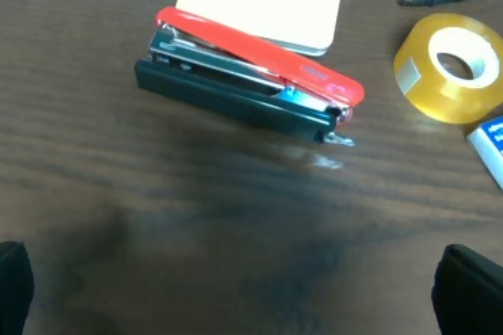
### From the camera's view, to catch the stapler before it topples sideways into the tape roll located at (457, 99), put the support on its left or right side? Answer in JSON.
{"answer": "right"}

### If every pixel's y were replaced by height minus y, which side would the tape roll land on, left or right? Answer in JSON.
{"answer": "right"}

